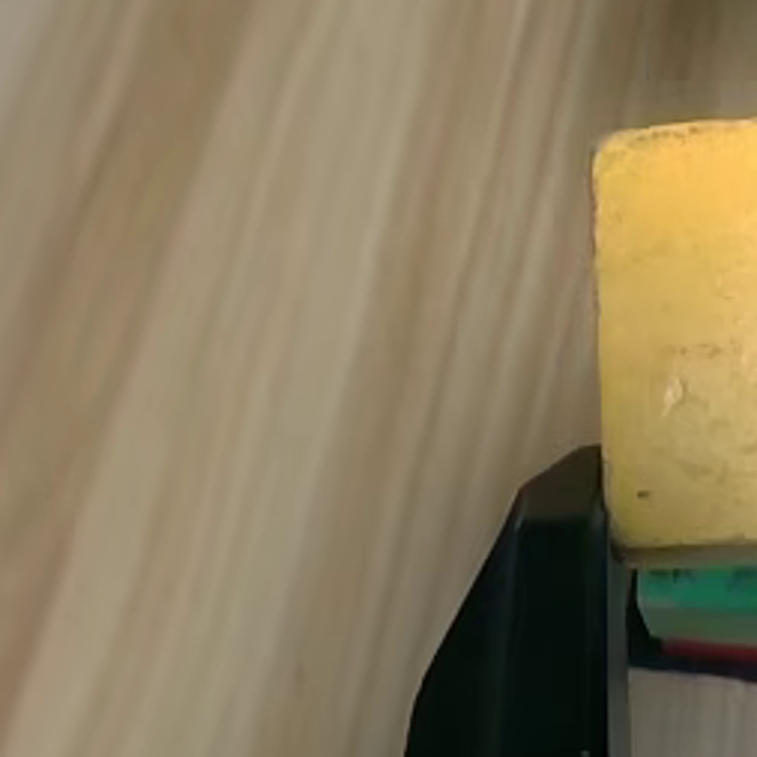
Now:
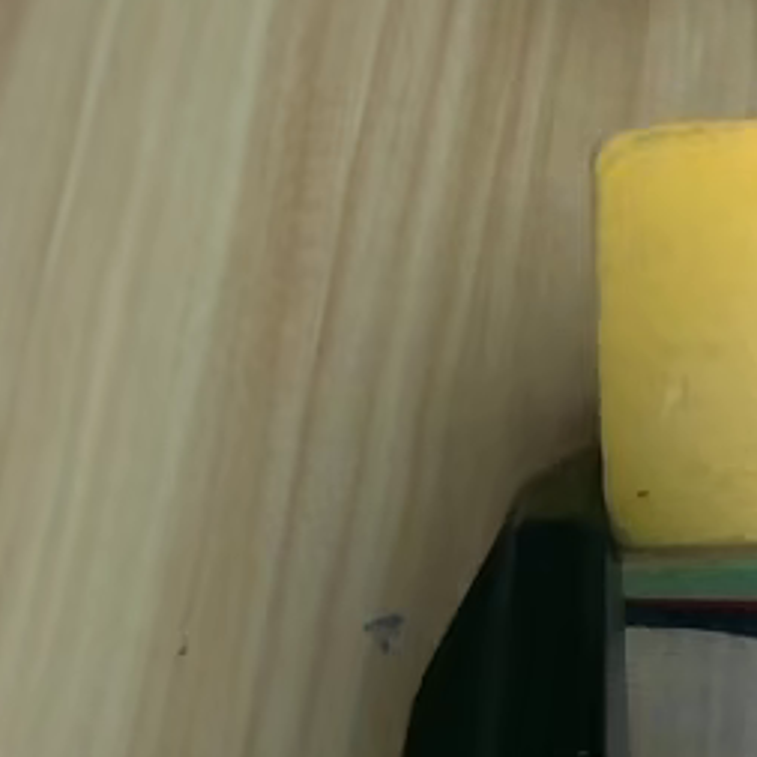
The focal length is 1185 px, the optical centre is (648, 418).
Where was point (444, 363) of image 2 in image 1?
[523, 450]
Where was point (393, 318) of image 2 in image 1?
[484, 412]
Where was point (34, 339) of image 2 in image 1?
[196, 415]
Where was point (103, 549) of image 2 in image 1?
[241, 586]
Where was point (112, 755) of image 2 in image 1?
[240, 753]
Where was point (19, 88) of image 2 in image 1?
[195, 213]
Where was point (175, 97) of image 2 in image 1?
[318, 225]
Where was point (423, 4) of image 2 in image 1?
[521, 158]
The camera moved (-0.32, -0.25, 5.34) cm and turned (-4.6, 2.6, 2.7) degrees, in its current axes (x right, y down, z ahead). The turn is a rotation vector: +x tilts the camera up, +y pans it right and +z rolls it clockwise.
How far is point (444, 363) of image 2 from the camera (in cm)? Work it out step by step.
In image 1: (523, 450)
Lens distortion: small
Without the rotation = (523, 450) rotated by (4.6, -2.6, -2.7) degrees = (468, 362)
Disparity in x = 468 − 444 = 24 px
Pixels from centre = 468 − 648 = -180 px
Depth = (focal length × move right − pixels from centre × move ahead) ÷ disparity = (1185 × (-0.32) − (-180) × 5.34) ÷ 24 = (-379.2 − (-961.2)) ÷ 24 = 582 ÷ 24 = 24.2 cm
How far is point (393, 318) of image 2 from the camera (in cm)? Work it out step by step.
In image 1: (484, 412)
Lens distortion: small
Without the rotation = (484, 412) rotated by (4.6, -2.6, -2.7) degrees = (426, 325)
Disparity in x = 426 − 393 = 33 px
Pixels from centre = 426 − 648 = -222 px
Depth = (focal length × move right − pixels from centre × move ahead) ÷ disparity = (1185 × (-0.32) − (-222) × 5.34) ÷ 33 = (-379.2 − (-1185.48)) ÷ 33 = 806.28 ÷ 33 = 24.4 cm
